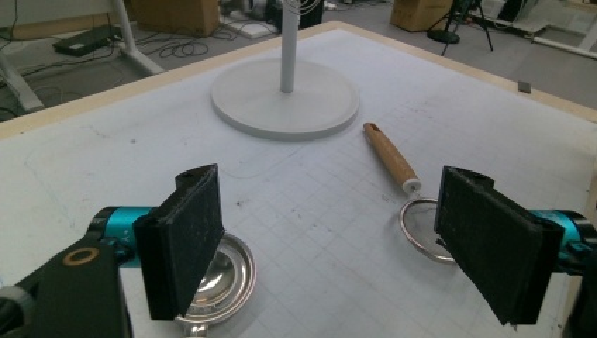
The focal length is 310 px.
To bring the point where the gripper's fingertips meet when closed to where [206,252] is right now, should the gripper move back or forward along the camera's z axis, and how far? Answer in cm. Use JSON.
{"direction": "back", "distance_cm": 2.9}

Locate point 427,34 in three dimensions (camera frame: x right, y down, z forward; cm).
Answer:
(107.8, -112.9, 255.1)

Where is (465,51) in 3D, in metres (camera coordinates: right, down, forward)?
(1.297, -0.916, 2.364)

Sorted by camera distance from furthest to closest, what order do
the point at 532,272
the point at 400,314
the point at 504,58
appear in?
the point at 504,58 > the point at 400,314 > the point at 532,272

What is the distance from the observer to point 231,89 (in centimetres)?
42.4

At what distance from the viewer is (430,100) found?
47.0cm

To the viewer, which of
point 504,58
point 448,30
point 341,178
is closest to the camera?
point 341,178

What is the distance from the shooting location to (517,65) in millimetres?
2248

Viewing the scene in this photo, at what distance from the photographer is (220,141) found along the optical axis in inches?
14.03

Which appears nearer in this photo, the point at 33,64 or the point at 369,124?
the point at 369,124

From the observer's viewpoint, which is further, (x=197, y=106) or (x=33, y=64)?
(x=33, y=64)

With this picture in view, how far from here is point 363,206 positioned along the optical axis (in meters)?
0.302

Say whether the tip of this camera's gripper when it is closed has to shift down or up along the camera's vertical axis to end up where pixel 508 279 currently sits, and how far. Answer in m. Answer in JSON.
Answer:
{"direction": "down", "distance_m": 0.017}

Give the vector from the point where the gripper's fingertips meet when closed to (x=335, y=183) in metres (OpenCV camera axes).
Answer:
(0.029, 0.008, 0.208)

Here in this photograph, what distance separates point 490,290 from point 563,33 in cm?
393.3

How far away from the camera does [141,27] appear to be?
7.050ft

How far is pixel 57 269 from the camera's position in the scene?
0.188 feet

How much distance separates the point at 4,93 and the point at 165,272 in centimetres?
204.2

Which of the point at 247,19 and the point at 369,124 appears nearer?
the point at 369,124

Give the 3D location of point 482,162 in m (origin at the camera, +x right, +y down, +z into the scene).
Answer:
(0.222, -0.008, 0.368)

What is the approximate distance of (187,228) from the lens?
0.246 ft

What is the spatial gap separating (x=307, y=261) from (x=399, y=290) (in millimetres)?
76

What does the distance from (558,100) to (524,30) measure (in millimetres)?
2852

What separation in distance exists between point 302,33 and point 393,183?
0.454m

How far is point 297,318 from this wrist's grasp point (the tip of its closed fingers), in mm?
145

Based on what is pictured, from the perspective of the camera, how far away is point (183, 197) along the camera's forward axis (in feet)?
0.249

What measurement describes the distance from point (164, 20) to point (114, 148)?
2147 mm
